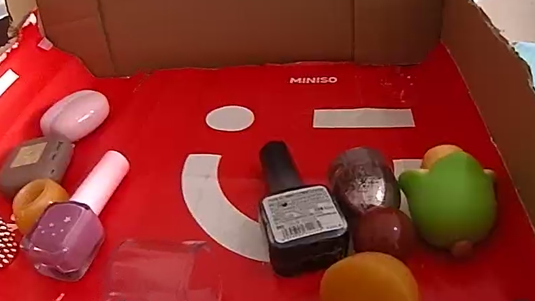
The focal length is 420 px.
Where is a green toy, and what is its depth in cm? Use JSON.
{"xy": [451, 193], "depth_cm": 17.0}
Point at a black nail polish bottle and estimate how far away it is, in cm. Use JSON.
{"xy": [304, 224], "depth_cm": 17.1}
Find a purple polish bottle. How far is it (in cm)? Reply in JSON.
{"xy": [62, 246], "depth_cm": 16.2}
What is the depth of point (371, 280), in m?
0.137
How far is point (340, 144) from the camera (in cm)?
25.2
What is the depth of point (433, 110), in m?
0.267
